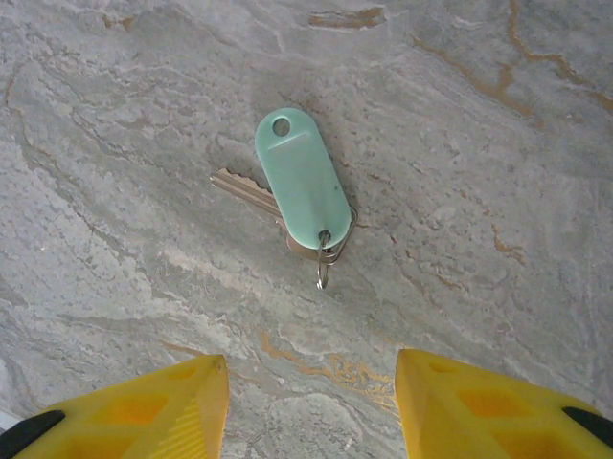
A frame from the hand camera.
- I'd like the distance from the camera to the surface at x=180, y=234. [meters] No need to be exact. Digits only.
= 0.14
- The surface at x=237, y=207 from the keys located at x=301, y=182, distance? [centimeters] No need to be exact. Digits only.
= 3
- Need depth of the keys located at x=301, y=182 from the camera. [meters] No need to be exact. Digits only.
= 0.12
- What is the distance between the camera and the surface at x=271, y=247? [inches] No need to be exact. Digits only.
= 5
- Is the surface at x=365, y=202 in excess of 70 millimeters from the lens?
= Yes.
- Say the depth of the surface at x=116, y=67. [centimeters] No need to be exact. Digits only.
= 13
